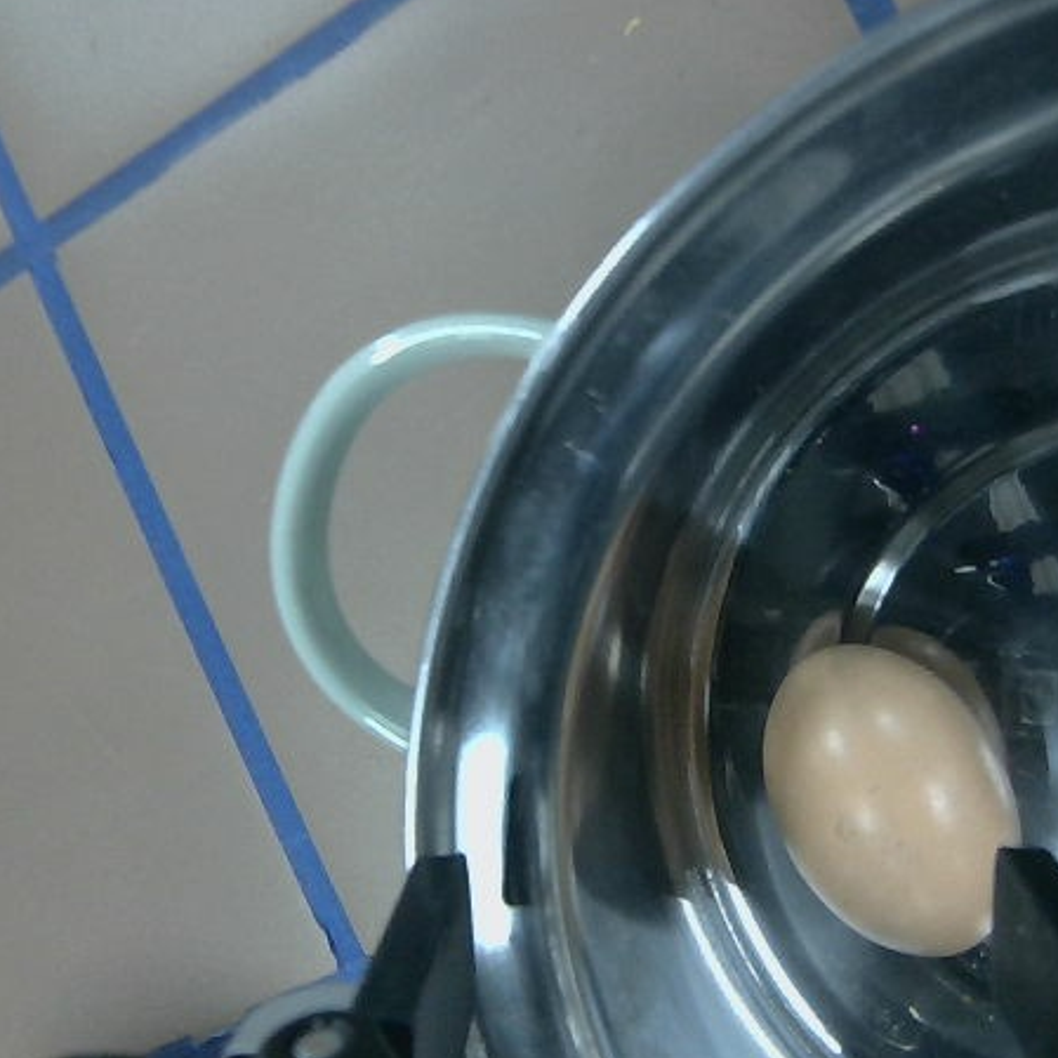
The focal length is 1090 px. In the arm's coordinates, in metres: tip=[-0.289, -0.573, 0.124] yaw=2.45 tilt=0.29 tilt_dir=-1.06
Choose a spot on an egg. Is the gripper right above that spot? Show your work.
Egg: at (889, 799)
Spot straight below the gripper: (781, 802)
Error right in the picture ≈ 0.020 m
Error up in the picture ≈ 0.001 m
Picture right, in the arm's axes = (cos(yaw), sin(yaw)) = (cos(2.45), sin(2.45)) = (-0.770, 0.638)
Picture up, in the arm's axes = (-sin(yaw), cos(yaw)) = (-0.638, -0.770)
Move = error right · picture right + error up · picture up = 0.020 · (-0.770, 0.638) + 0.001 · (-0.638, -0.770) = (-0.016, 0.012) m
New position = tip + move = (-0.289, -0.573) + (-0.016, 0.012) = (-0.305, -0.561) m
Length of the move = √((-0.016)² + 0.012²) = 0.02000 m
Lined up (within 0.02 m)? 0.02000 ≥ 0.02, so no
